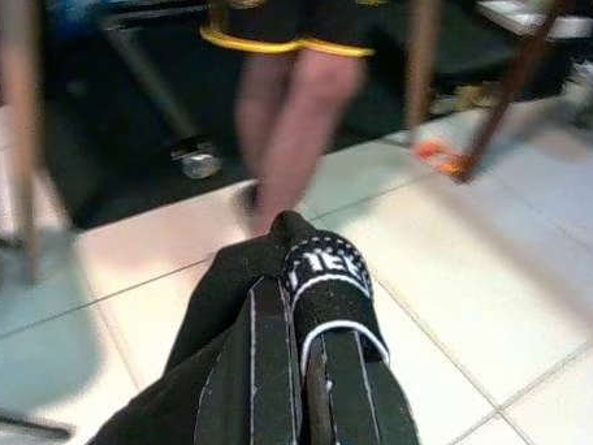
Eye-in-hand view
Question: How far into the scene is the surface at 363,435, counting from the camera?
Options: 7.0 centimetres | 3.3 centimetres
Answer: 7.0 centimetres

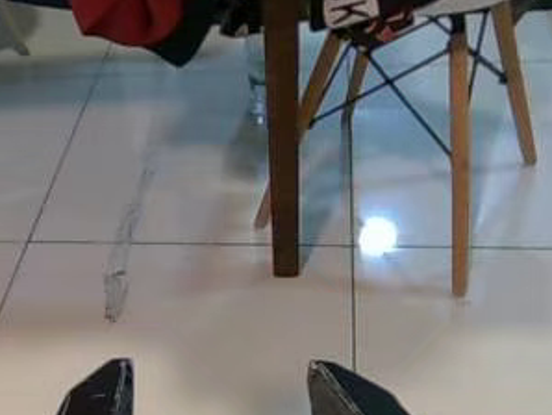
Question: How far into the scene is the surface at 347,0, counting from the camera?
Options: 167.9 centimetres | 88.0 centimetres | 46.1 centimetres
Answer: 88.0 centimetres

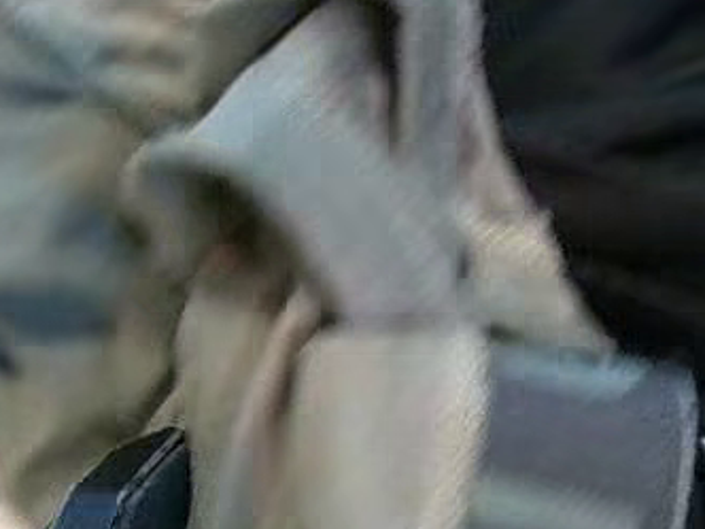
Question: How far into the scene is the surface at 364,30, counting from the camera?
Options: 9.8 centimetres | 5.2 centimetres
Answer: 9.8 centimetres

